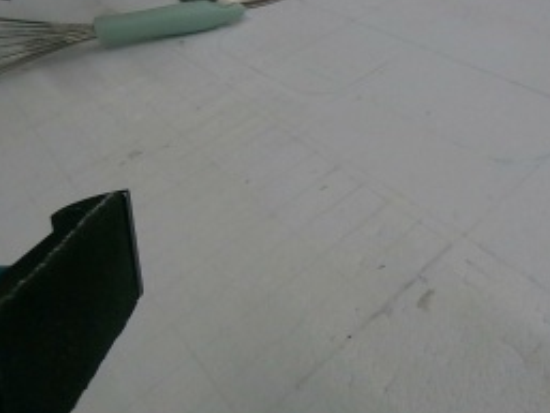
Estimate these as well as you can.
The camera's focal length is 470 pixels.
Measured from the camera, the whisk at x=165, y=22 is 403mm away.
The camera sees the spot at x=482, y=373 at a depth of 171mm.
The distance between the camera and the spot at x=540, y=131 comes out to 252mm.
